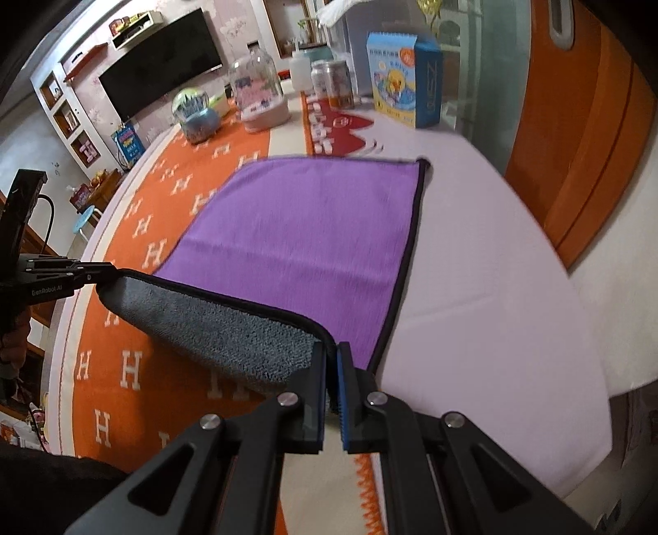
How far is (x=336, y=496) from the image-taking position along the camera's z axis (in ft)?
0.45

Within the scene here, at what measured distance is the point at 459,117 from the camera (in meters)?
0.53

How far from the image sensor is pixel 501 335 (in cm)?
17.8

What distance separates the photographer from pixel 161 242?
322mm

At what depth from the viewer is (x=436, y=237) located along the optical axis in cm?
23.9

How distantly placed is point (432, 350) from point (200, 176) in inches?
18.36

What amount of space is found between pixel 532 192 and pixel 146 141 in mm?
2850

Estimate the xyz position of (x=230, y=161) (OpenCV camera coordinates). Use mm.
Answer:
(-185, -224, 400)

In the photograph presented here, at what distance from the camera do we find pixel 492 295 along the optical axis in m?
0.20

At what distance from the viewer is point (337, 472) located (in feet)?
0.49

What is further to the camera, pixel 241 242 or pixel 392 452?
pixel 241 242

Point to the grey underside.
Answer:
[214, 324]

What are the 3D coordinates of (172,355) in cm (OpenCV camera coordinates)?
(-16.8, 7.7, 22.1)

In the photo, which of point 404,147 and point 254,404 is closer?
point 254,404

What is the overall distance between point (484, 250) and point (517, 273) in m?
0.04

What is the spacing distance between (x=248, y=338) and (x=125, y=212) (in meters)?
0.55

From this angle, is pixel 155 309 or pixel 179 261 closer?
pixel 155 309

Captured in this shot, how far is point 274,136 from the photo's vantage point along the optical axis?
420 millimetres
